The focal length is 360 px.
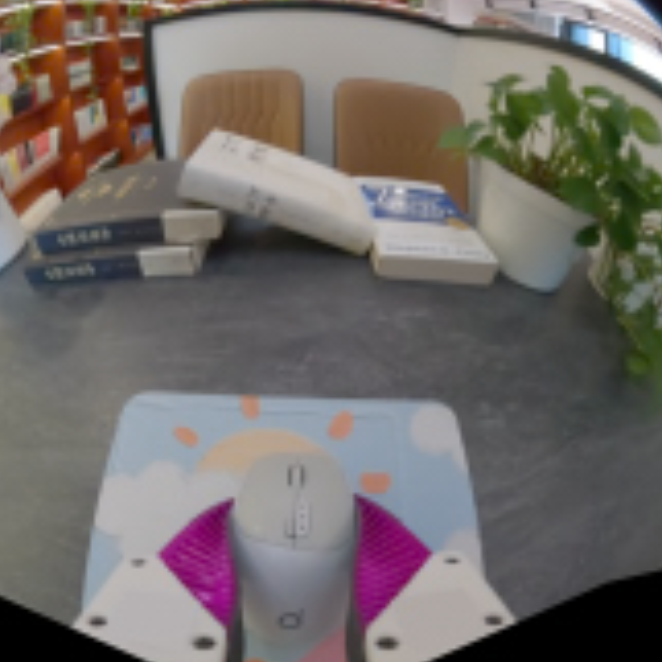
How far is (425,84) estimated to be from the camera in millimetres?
1060

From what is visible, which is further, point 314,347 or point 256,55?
point 256,55

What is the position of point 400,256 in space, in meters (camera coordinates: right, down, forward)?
(0.072, -0.076, 0.360)

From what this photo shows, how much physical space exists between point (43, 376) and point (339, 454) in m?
0.270

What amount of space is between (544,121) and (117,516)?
100.7cm

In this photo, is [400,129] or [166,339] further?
[400,129]

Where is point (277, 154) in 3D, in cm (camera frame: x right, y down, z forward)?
(-6.2, -22.7, 41.6)

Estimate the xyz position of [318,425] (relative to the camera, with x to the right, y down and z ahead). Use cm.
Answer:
(-0.8, 6.6, 24.7)

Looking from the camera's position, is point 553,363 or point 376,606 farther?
point 553,363

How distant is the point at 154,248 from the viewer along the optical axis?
1.100 ft

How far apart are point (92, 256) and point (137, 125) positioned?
11.571 feet

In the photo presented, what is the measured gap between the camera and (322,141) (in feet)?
4.016

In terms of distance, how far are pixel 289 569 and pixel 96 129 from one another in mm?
3091

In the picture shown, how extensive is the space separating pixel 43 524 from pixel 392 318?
0.341 m

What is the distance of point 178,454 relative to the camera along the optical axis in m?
0.219

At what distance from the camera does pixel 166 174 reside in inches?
15.37

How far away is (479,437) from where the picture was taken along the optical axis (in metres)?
0.251

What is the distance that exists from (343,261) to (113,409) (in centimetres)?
27.3

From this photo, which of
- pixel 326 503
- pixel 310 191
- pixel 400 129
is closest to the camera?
pixel 326 503

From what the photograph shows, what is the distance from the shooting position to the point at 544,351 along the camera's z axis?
32.4 cm

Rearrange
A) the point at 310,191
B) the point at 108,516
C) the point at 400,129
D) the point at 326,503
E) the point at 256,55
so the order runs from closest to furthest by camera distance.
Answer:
the point at 326,503, the point at 108,516, the point at 310,191, the point at 400,129, the point at 256,55

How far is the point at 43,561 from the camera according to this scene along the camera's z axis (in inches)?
5.58

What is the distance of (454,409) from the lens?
0.877 ft
